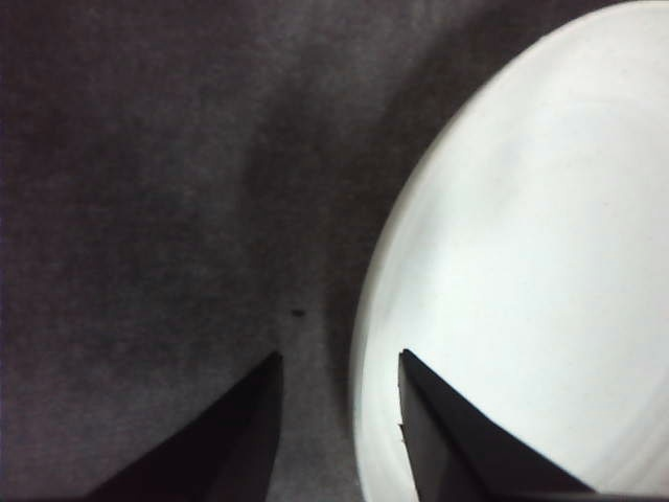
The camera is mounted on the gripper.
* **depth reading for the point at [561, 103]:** 15.0 centimeters
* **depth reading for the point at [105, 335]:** 11.4 centimeters
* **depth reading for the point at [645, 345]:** 19.9 centimeters
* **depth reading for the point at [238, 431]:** 8.5 centimeters
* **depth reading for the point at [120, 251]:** 11.2 centimeters
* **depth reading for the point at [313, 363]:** 13.8 centimeters
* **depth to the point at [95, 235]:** 10.9 centimeters
